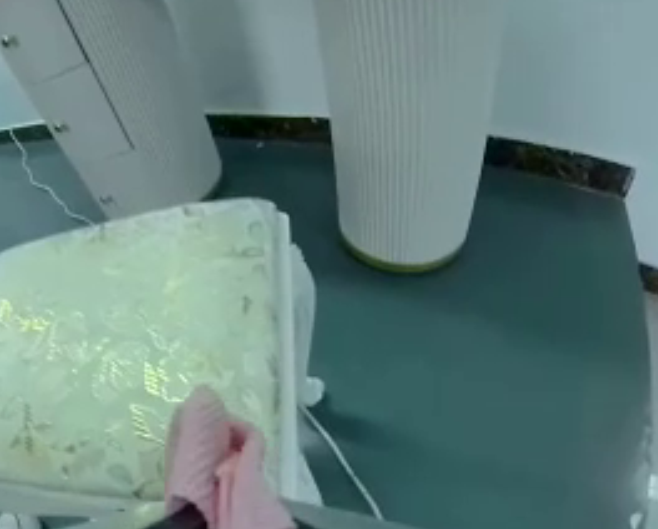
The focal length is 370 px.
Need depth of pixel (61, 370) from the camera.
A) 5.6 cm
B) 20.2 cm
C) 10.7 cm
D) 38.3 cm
B
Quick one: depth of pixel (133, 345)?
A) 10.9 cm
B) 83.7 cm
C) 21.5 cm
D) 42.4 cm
C
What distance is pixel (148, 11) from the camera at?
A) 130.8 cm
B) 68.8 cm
B
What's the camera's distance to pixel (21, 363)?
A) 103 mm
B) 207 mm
B
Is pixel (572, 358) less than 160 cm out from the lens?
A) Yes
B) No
A
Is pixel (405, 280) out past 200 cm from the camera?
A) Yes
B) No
B
